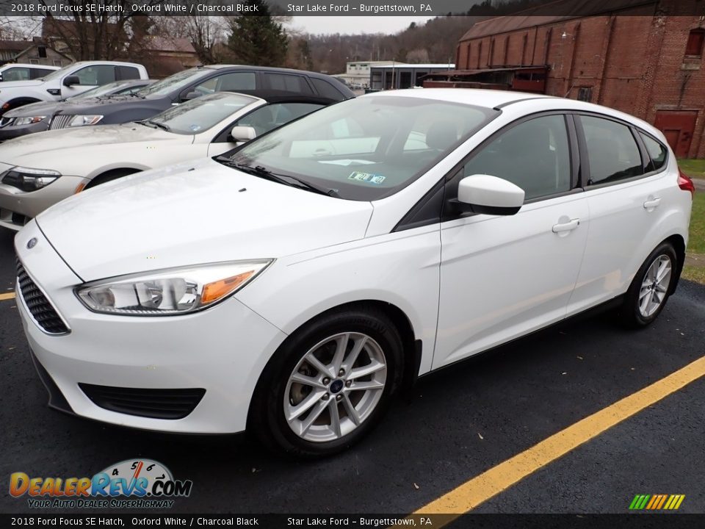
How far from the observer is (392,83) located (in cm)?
5766

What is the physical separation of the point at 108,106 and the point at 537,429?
6146 mm

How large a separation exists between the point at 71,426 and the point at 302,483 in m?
1.15

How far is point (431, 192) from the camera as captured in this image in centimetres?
242

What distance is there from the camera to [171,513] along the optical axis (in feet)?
6.79

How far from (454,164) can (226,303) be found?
1.26 m

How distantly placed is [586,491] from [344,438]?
42.0 inches

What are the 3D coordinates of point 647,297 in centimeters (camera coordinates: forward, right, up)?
(381, 211, -23)

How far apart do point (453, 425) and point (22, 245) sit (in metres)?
2.20

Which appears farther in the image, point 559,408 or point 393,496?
point 559,408

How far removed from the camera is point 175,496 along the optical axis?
215 cm

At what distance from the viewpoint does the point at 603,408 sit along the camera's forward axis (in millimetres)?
2934

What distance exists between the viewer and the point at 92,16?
88.4 feet

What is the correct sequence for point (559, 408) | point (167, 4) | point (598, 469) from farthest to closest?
point (167, 4) → point (559, 408) → point (598, 469)

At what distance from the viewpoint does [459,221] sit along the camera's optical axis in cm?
247

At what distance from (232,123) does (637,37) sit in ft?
93.8

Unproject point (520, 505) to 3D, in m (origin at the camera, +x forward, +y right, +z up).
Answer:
(2.21, 0.70, -1.00)

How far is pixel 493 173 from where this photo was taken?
2695 millimetres

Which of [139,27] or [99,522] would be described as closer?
[99,522]

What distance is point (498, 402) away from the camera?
9.60 ft

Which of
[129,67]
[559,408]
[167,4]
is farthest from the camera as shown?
[167,4]

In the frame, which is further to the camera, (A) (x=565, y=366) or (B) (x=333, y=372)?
(A) (x=565, y=366)

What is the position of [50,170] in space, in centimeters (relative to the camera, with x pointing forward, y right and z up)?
(425, -241, 75)
